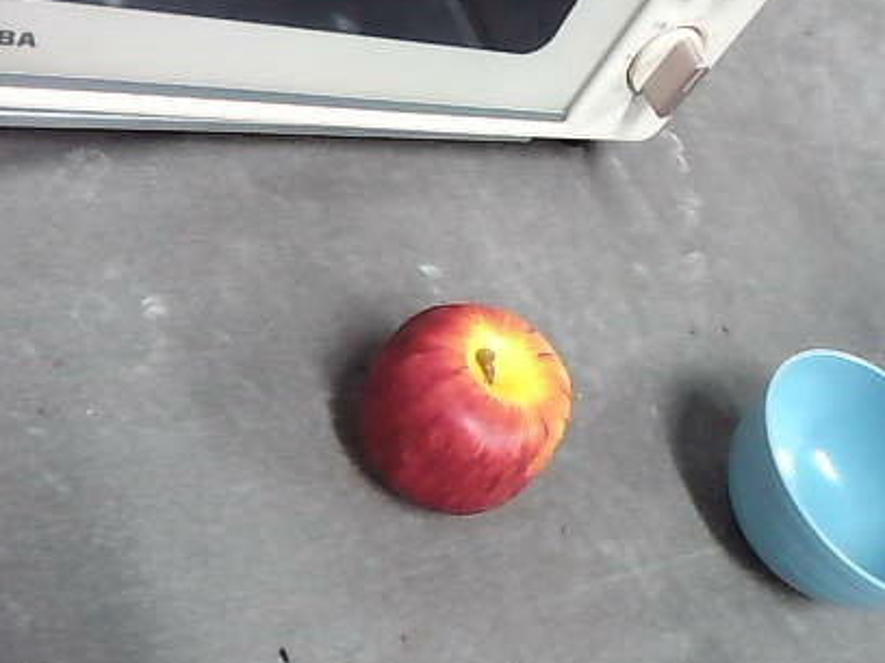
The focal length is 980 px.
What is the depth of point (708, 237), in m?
0.56
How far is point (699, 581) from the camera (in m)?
0.43
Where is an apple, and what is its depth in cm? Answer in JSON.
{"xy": [465, 406], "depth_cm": 32.7}
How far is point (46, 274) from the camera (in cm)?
34.6
